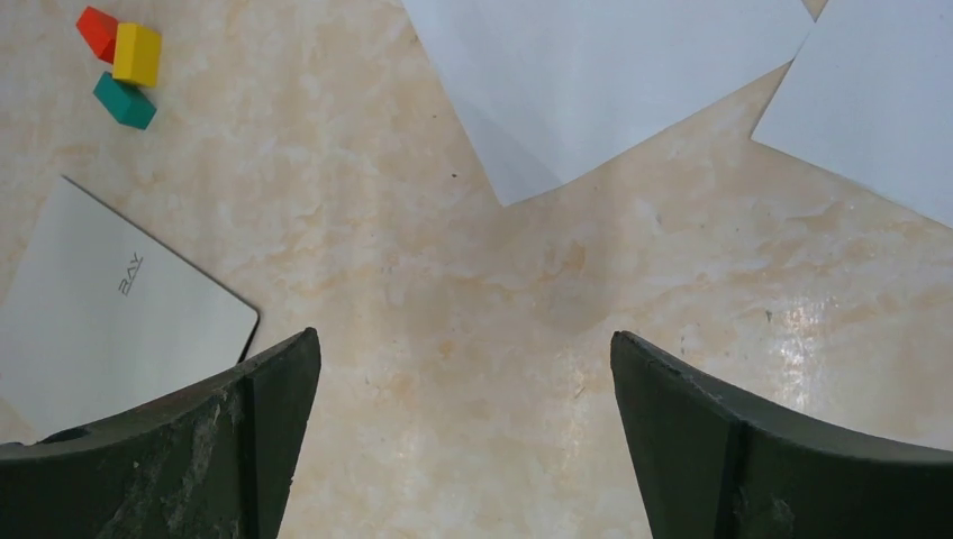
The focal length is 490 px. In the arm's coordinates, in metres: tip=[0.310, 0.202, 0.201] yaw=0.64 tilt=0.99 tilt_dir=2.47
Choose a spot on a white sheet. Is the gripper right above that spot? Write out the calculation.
White sheet: at (859, 115)
Going straight down, the gripper lands at: (568, 323)
Gap right in the picture ≈ 0.164 m
Gap up in the picture ≈ 0.118 m
Picture right, in the arm's axes = (cos(yaw), sin(yaw)) = (cos(0.64), sin(0.64)) = (0.802, 0.597)
Picture up, in the arm's axes = (-sin(yaw), cos(yaw)) = (-0.597, 0.802)
Move = gap right × picture right + gap up × picture up = 0.164 × (0.802, 0.597) + 0.118 × (-0.597, 0.802) = (0.061, 0.193) m
New position = tip + move = (0.310, 0.202) + (0.061, 0.193) = (0.371, 0.395) m
Distance to move = √(0.061² + 0.193²) = 0.202 m
Lined up (within 0.02 m)? 0.202 ≥ 0.02, so no
